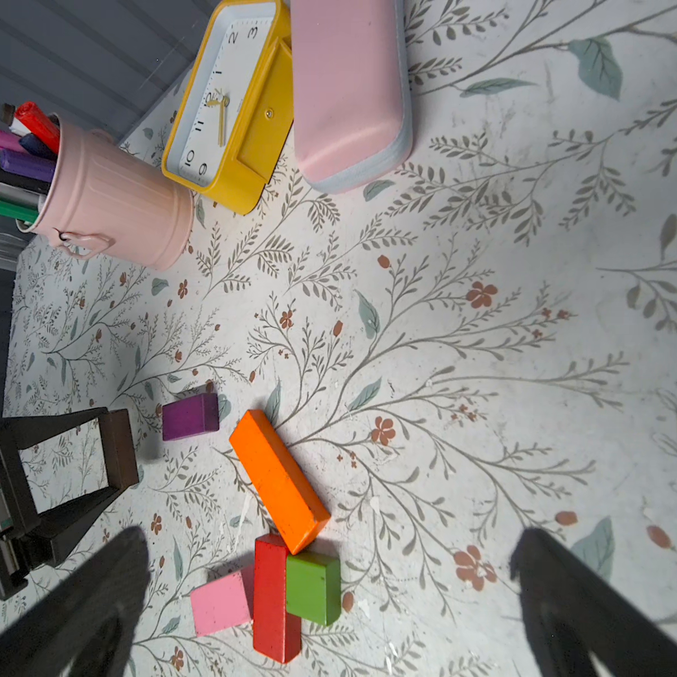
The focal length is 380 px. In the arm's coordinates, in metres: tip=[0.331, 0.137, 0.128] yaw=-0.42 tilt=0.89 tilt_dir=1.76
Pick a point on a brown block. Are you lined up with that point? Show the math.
Brown block: pixel (119, 449)
Going straight down, the gripper lands at: (477, 489)
Error right in the image ≈ -0.267 m
Error up in the image ≈ 0.009 m
Image right, in the arm's axes = (cos(yaw), sin(yaw)) = (cos(-0.42), sin(-0.42)) = (0.913, -0.408)
Image up, in the arm's axes = (-sin(yaw), cos(yaw)) = (0.408, 0.913)
Move = error right · image right + error up · image up = -0.267 · (0.913, -0.408) + 0.009 · (0.408, 0.913) = (-0.240, 0.117) m
New position = tip + move = (0.331, 0.137) + (-0.240, 0.117) = (0.091, 0.254) m
Length of the move = √((-0.240)² + 0.117²) = 0.267 m
Lined up (within 0.02 m)? 0.267 ≥ 0.02, so no
